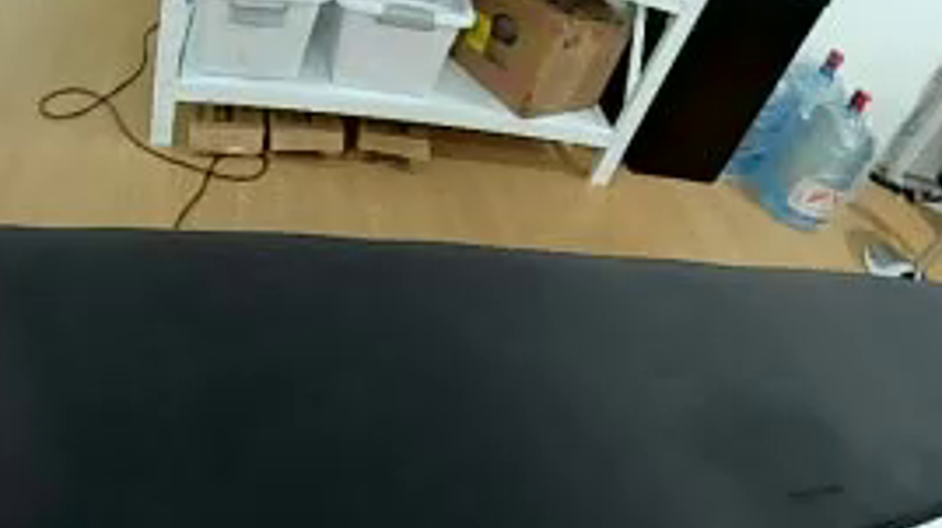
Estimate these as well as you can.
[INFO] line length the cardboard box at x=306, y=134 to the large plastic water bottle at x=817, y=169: 138 cm
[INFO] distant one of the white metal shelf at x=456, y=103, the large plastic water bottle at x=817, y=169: the large plastic water bottle
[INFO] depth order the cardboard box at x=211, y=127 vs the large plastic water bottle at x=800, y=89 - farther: the large plastic water bottle
